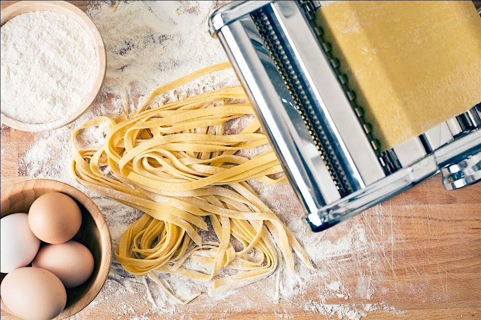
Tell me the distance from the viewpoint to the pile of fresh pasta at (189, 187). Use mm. 635
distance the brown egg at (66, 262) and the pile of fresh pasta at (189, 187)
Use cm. 14.0
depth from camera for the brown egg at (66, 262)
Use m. 0.566
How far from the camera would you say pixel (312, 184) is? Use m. 0.509
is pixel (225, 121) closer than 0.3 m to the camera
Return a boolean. false
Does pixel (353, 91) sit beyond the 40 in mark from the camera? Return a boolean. false
